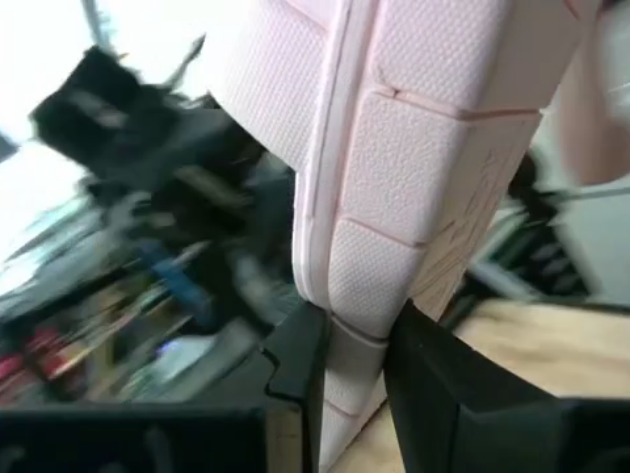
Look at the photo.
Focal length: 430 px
Operator: Need depth of point column 257, row 21 from the camera.
Robot: roughly 0.078 m
Operator: Need depth of point column 549, row 310 from the camera.
Robot: roughly 0.745 m
Operator: Need depth of point column 138, row 84 from the camera.
Robot: roughly 0.225 m
